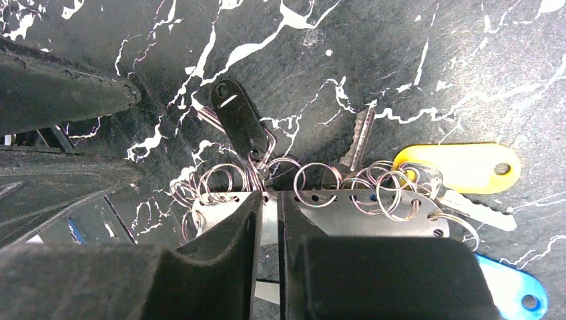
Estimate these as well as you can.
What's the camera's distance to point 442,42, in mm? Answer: That's 117 mm.
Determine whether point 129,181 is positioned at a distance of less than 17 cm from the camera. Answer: Yes.
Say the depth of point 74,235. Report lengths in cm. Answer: About 26.7 cm from the camera.
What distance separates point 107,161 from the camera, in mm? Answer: It's roughly 102 mm from the lens.
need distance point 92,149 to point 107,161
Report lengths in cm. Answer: Best guess: 15.1 cm.
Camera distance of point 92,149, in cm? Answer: Roughly 22.5 cm from the viewpoint.
